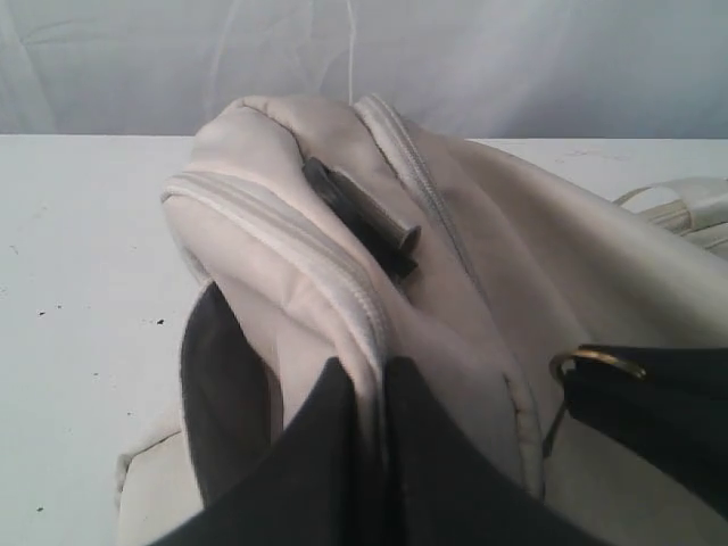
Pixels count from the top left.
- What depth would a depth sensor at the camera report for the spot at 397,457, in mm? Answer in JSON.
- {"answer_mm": 80}
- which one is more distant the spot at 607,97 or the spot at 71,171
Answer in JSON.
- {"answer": "spot at 607,97"}
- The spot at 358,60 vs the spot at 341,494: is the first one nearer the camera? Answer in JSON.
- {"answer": false}
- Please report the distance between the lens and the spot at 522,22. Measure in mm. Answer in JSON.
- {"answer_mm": 564}
